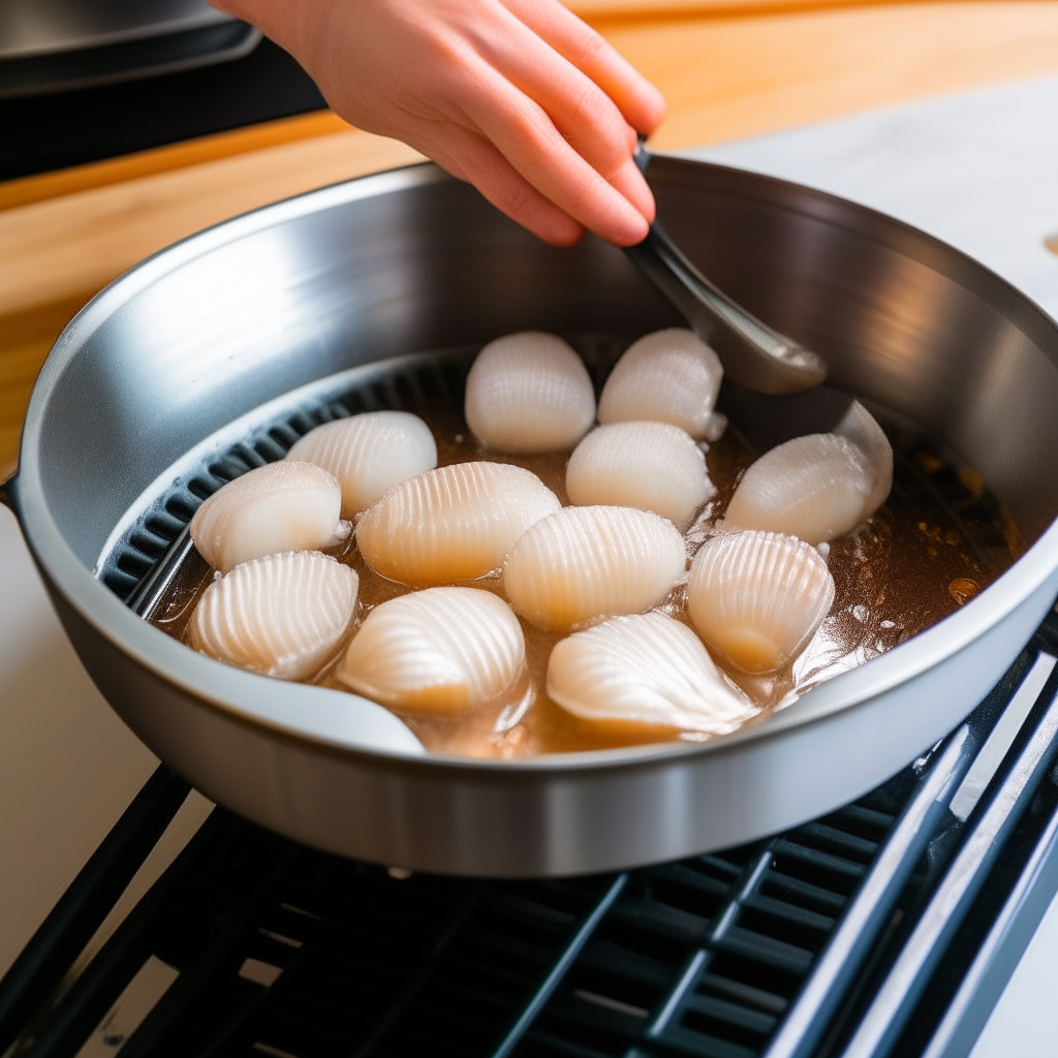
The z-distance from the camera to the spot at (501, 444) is 23.7 inches.
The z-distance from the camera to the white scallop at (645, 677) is 19.0 inches.
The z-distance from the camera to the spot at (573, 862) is 16.8 inches.
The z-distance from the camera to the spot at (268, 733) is 16.4 inches.
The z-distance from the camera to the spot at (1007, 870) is 19.0 inches.
